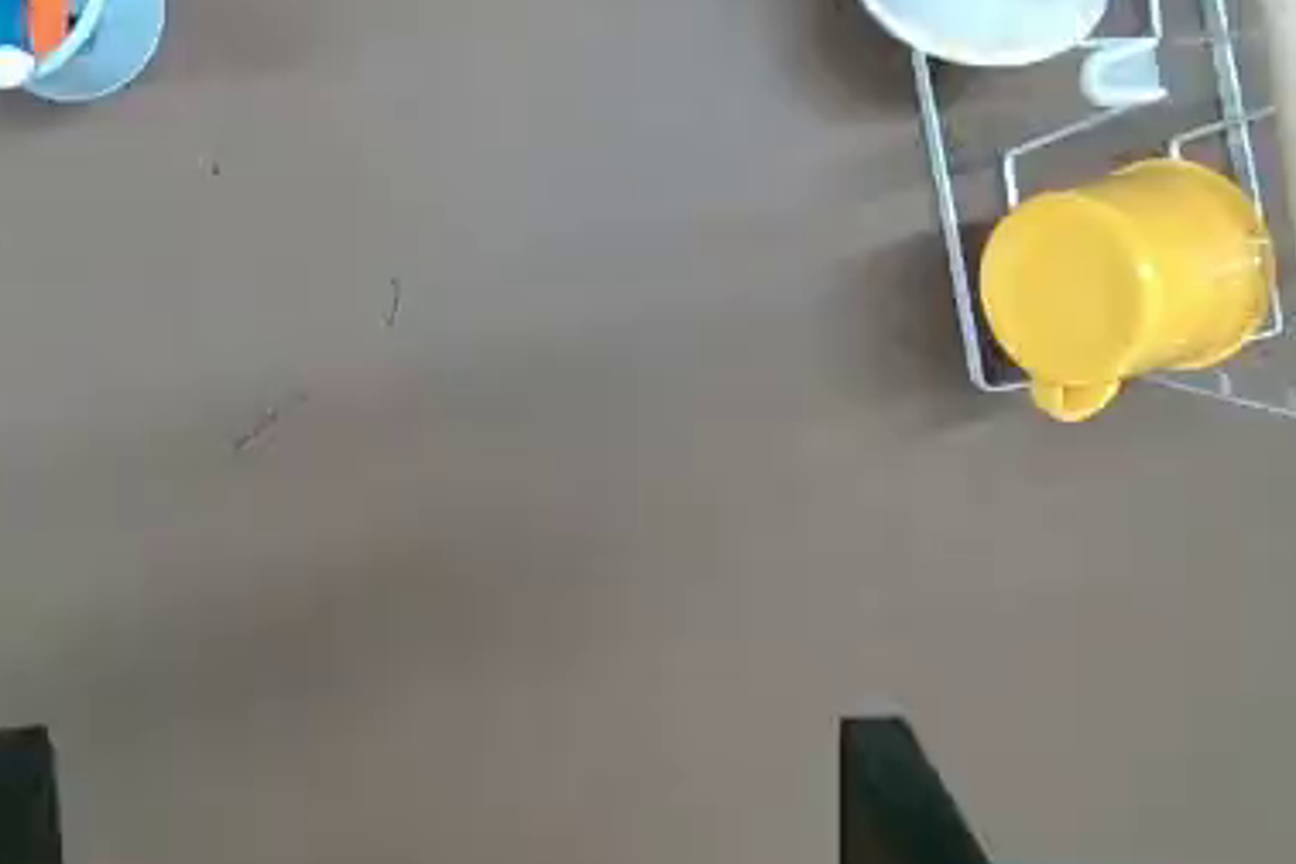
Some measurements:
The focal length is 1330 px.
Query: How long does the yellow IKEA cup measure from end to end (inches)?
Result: 3.8 inches.
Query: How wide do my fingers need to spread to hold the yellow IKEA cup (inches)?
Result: 2.6 inches.
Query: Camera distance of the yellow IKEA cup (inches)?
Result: 16.7 inches.
